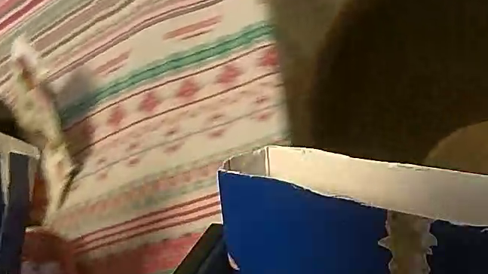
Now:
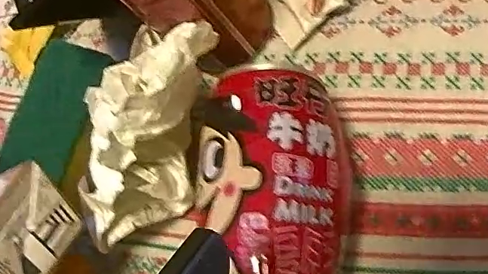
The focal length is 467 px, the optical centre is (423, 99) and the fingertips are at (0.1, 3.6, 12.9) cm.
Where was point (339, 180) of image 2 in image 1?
out of view
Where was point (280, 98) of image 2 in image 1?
[24, 252]
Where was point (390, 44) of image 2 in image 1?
[102, 187]
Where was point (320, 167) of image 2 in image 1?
out of view
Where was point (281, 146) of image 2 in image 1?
out of view
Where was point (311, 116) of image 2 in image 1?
[44, 259]
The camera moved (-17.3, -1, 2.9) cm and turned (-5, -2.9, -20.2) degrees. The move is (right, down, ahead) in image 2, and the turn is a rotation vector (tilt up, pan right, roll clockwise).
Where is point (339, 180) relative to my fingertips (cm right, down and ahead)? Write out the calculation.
In image 1: out of view, so can't triangulate
Depth by eye ≈ 16.5 cm
Right of the camera = (x - centre x) * depth / focal length = (339 - 423) * 16.5 / 467 = -3.0 cm
Down from the camera = (y - centre y) * depth / focal length = (180 - 99) * 16.5 / 467 = 2.9 cm
From the fingertips = (right, down, depth) - fingertips = (-3.0, 2.9, 16.5) - (0.1, 3.6, 12.9) = (-3.1, -0.7, 3.6) cm
Is that point where the fingertips would close? no
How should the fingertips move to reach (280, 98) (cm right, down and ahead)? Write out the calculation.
In image 1: (24, 252)
Lens distortion: too large to triangulate
Depth by eye ≈ 15.9 cm
Right of the camera ≈ -5.1 cm
Down from the camera ≈ 0.0 cm
From the fingertips = (right, down, depth) - fingertips = (-5.1, 0.0, 15.9) - (0.1, 3.6, 12.9) = (-5.2, -3.6, 3.0) cm
Is that point where the fingertips would close? no
